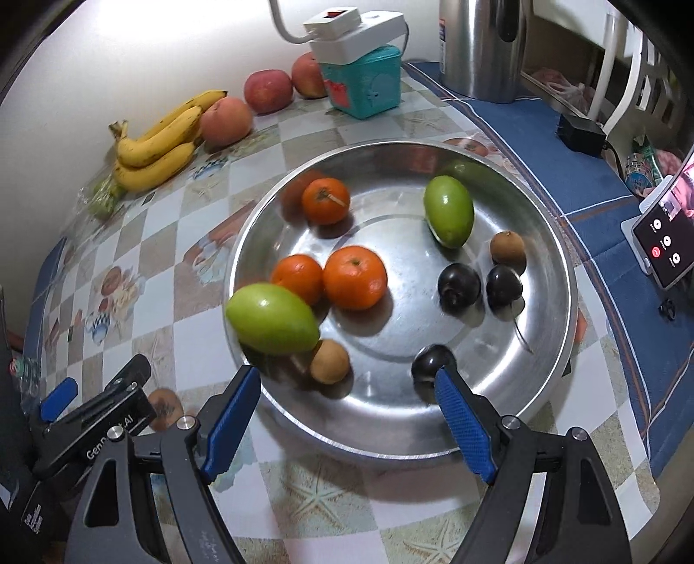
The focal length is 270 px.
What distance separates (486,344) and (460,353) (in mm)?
19

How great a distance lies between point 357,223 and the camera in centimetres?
20.3

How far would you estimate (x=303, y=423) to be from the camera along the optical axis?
4.97 inches

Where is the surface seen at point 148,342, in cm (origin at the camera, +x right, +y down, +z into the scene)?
(-18.6, 4.2, 19.8)

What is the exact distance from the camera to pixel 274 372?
15.0 centimetres

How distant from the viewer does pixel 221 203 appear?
24.1 centimetres

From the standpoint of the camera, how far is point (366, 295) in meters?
0.152

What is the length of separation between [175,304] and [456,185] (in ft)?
0.824

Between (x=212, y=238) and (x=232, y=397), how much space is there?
0.187 m

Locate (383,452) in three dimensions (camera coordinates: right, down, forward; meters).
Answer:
(0.019, 0.076, 0.115)

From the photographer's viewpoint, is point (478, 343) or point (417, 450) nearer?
point (417, 450)

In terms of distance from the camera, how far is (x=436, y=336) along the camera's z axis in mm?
162

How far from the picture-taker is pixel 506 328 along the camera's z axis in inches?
6.01

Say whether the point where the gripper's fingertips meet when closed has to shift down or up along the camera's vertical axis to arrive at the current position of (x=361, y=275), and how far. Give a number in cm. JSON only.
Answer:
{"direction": "up", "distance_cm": 4.9}

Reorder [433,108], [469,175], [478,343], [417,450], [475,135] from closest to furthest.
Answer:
1. [417,450]
2. [478,343]
3. [469,175]
4. [475,135]
5. [433,108]

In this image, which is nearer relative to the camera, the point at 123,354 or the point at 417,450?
the point at 417,450

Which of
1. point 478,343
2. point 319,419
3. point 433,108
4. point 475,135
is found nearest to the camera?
point 319,419

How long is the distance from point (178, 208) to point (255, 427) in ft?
0.837

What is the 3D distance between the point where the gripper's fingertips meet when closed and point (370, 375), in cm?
3.5

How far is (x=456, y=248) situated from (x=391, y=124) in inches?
6.93

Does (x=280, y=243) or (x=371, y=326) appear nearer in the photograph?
(x=371, y=326)

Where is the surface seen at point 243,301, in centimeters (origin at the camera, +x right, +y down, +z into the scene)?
(-5.4, 0.2, 13.4)

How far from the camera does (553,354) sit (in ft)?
0.383

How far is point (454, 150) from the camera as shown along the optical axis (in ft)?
0.584

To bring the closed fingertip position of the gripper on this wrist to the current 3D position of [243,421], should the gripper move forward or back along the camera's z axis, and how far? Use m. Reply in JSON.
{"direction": "back", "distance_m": 0.039}

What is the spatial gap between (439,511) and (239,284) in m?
0.197

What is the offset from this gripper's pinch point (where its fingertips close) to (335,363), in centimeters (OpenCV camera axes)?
(-0.7, 0.0, 1.7)
